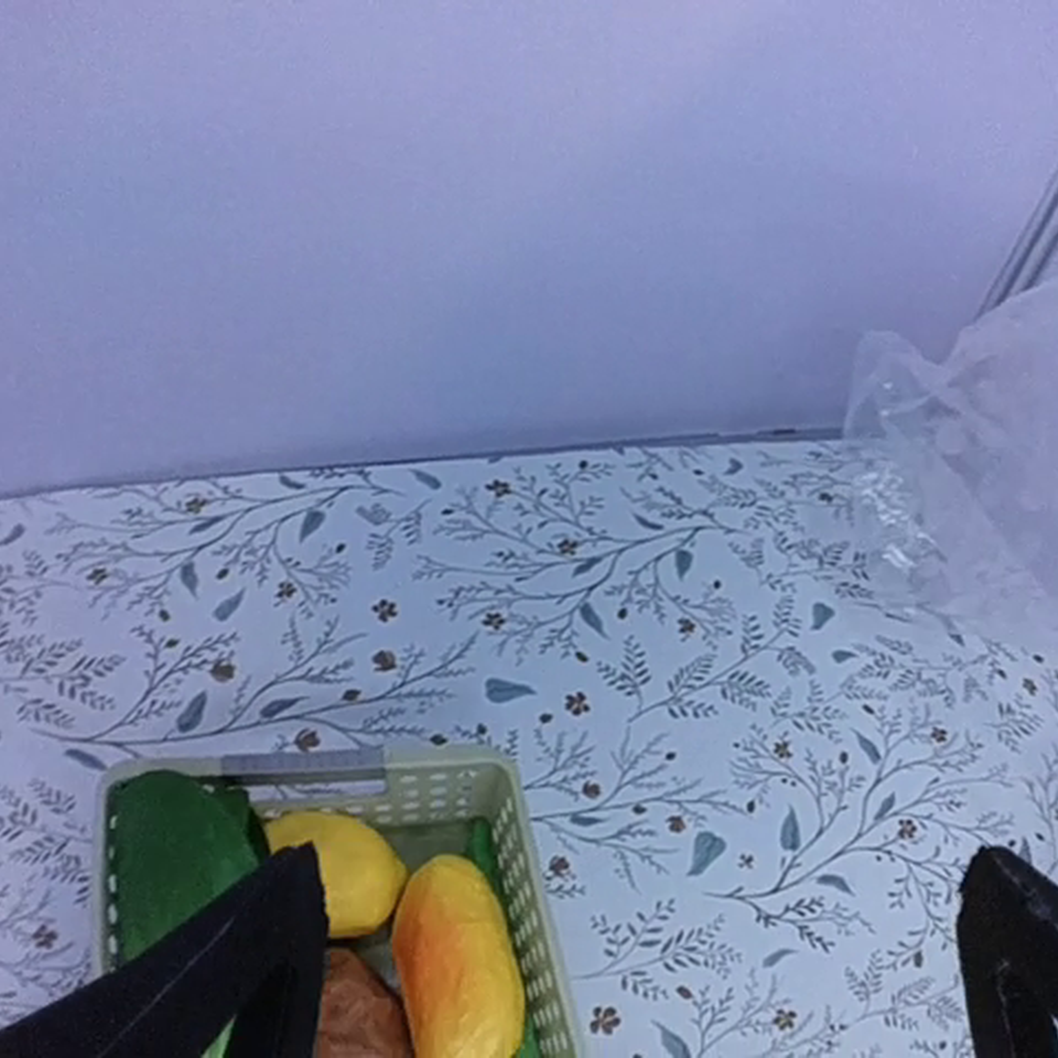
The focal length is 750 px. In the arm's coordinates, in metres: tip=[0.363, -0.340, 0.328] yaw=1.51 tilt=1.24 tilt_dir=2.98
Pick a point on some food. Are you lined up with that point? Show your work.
Food: pixel (362, 871)
Where the gripper would land, going straight down: (477, 1038)
Error right in the picture ≈ -0.061 m
Error up in the picture ≈ 0.074 m
Picture right, in the arm's axes = (cos(yaw), sin(yaw)) = (cos(1.51), sin(1.51)) = (0.061, 0.998)
Picture up, in the arm's axes = (-sin(yaw), cos(yaw)) = (-0.998, 0.061)
Move = error right * picture right + error up * picture up = -0.061 * (0.061, 0.998) + 0.074 * (-0.998, 0.061) = (-0.078, -0.056) m
New position = tip + move = (0.363, -0.340) + (-0.078, -0.056) = (0.285, -0.396) m
Distance to move = sqrt((-0.078)^2 + (-0.056)^2) = 0.096 m
Lined up (within 0.02 m)? 0.096 >= 0.02, so no
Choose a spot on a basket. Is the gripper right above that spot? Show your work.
Basket: pixel (415, 794)
Where the gripper would land, going straight down: (477, 1038)
Error right in the picture ≈ -0.041 m
Error up in the picture ≈ 0.122 m
Picture right, in the arm's axes = (cos(yaw), sin(yaw)) = (cos(1.51), sin(1.51)) = (0.061, 0.998)
Picture up, in the arm's axes = (-sin(yaw), cos(yaw)) = (-0.998, 0.061)
Move = error right * picture right + error up * picture up = -0.041 * (0.061, 0.998) + 0.122 * (-0.998, 0.061) = (-0.124, -0.033) m
New position = tip + move = (0.363, -0.340) + (-0.124, -0.033) = (0.239, -0.373) m
Distance to move = sqrt((-0.124)^2 + (-0.033)^2) = 0.128 m
Lined up (within 0.02 m)? 0.128 >= 0.02, so no
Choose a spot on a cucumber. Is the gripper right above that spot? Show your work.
Cucumber: pixel (479, 843)
Where the gripper would land, going straight down: (477, 1038)
Error right in the picture ≈ -0.005 m
Error up in the picture ≈ 0.112 m
Picture right, in the arm's axes = (cos(yaw), sin(yaw)) = (cos(1.51), sin(1.51)) = (0.061, 0.998)
Picture up, in the arm's axes = (-sin(yaw), cos(yaw)) = (-0.998, 0.061)
Move = error right * picture right + error up * picture up = -0.005 * (0.061, 0.998) + 0.112 * (-0.998, 0.061) = (-0.112, 0.002) m
New position = tip + move = (0.363, -0.340) + (-0.112, 0.002) = (0.251, -0.338) m
Distance to move = sqrt((-0.112)^2 + 0.002^2) = 0.112 m
Lined up (within 0.02 m)? 0.112 >= 0.02, so no
